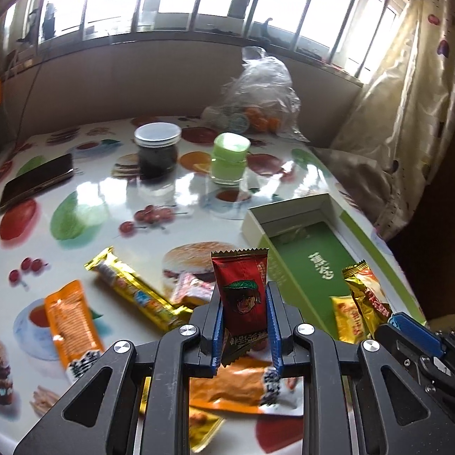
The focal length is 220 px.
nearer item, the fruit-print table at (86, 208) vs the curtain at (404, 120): fruit-print table
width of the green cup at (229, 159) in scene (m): 0.051
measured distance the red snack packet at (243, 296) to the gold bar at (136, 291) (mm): 116
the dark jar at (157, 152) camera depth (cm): 28.0
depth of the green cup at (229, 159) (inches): 11.3
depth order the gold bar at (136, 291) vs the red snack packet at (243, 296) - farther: gold bar
